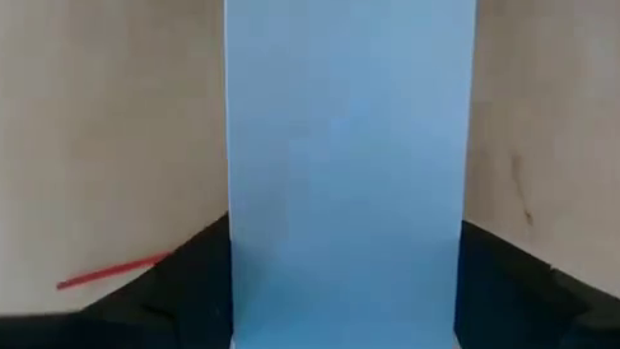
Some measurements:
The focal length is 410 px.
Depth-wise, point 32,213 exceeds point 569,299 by 60 millimeters.
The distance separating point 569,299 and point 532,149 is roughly 69 millimeters.
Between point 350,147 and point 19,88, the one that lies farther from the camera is point 19,88.
